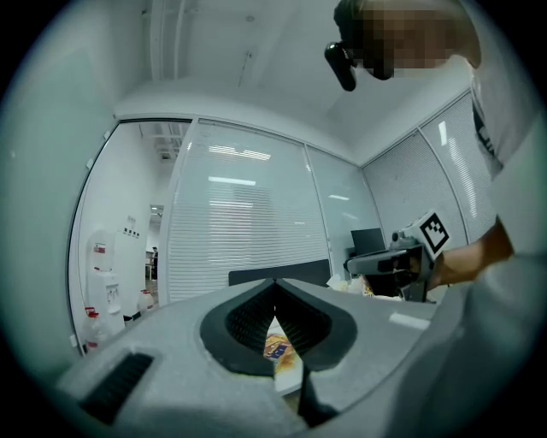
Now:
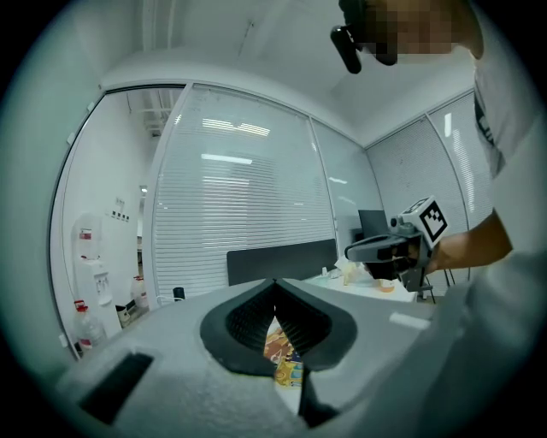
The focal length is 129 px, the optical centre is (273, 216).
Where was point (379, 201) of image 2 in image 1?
[376, 217]
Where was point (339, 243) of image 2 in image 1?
[333, 262]
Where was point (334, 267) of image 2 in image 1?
[327, 285]
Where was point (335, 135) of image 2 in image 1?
[330, 159]
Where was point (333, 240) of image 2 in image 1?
[327, 261]
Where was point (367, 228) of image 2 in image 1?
[360, 248]
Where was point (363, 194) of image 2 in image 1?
[361, 211]
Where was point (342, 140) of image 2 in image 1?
[337, 163]
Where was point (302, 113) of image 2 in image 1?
[297, 141]
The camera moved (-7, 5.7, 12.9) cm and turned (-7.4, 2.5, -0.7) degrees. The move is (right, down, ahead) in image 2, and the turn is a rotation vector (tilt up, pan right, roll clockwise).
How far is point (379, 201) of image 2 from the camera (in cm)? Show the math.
Match in image 1: (376, 217)
Lens distortion: too large to triangulate
Estimated depth ~ 167.8 cm
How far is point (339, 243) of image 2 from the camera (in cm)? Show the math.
Match in image 1: (333, 262)
Lens distortion: small
With the camera's turn undone = (333, 262) rotated by (7.4, -2.5, 0.7) degrees = (324, 244)
Disparity in x = 324 - 339 = -15 px
Pixels from centre = 324 - 273 = 51 px
Depth = (focal length * move right - pixels from centre * move ahead) / disparity = (129 * (-7) - 51 * 12.9) / (-15) = (-903 - 657.9) / (-15) = -1560.9 / (-15) = 104.1 cm
